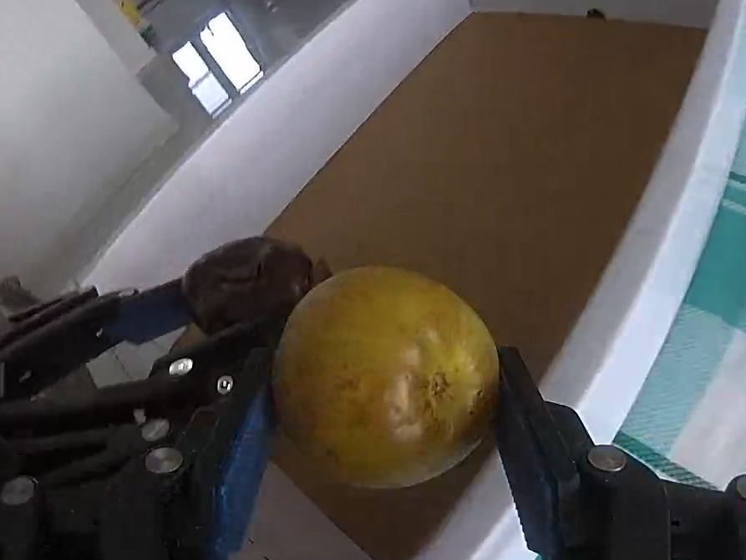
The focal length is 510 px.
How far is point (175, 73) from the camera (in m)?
2.551
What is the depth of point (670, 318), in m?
0.211
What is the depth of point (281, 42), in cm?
216.9
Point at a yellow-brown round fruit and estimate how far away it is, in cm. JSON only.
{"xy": [385, 372], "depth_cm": 9.1}
